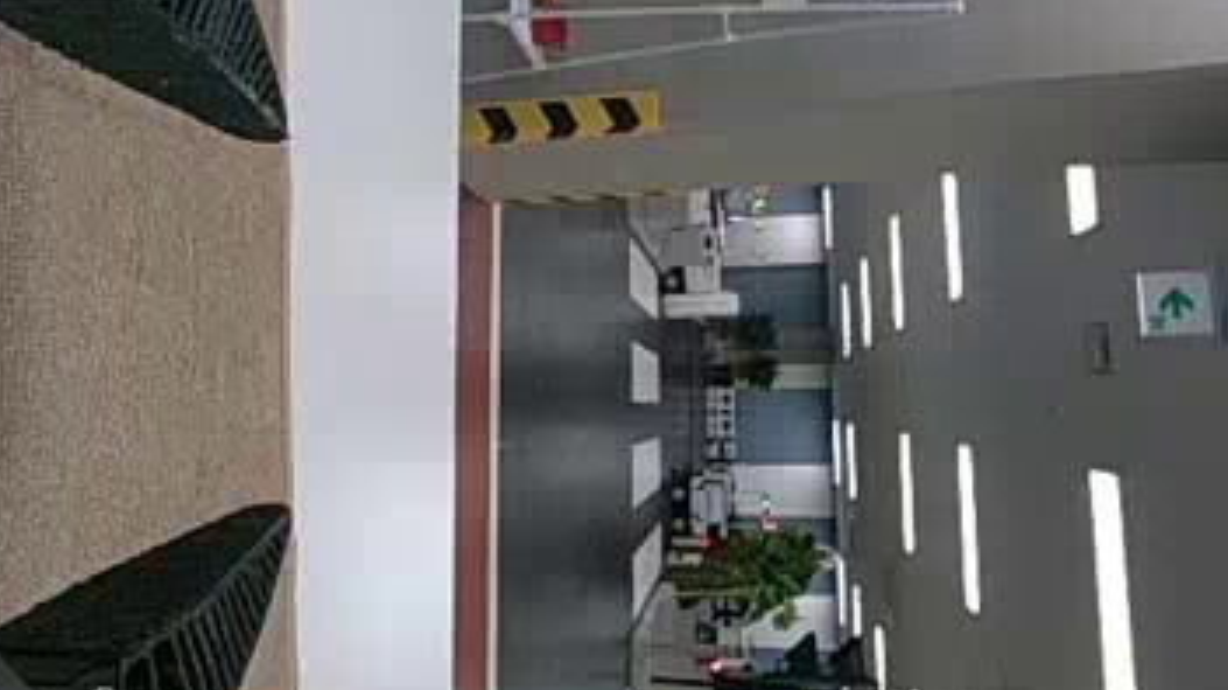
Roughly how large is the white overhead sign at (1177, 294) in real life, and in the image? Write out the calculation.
Physical size ≈ 22.4 cm
Edges: (1177, 271), (1177, 334)
Apparent size = 334 - 271 = 63 px
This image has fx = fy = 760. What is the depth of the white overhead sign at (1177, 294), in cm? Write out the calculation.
Distance = focal length · physical size / apparent size = 760 · 22.4 / 63 = 270.2 cm
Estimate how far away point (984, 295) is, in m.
5.429
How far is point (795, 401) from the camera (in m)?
10.195
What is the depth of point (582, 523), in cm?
478.1
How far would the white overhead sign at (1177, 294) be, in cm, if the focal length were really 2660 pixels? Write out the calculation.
Distance = focal length · physical size / apparent size = 2660 · 22.4 / 63 = 945.8 cm
